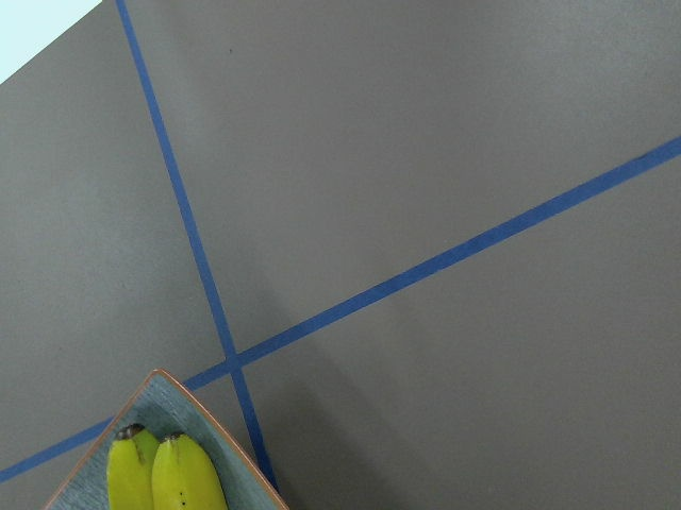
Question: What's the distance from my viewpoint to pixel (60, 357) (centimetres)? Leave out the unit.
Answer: 44.3

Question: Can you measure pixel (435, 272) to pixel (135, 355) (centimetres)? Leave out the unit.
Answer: 25.8

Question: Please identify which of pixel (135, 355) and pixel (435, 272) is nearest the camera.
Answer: pixel (435, 272)

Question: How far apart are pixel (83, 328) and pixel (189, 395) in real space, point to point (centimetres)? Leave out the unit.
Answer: 18.5

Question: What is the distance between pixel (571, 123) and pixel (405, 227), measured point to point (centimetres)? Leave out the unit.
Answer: 12.3

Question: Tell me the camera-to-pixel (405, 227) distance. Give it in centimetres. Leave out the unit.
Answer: 34.1

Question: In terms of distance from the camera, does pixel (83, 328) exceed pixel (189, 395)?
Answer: Yes

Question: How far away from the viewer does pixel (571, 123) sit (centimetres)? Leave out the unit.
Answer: 31.2

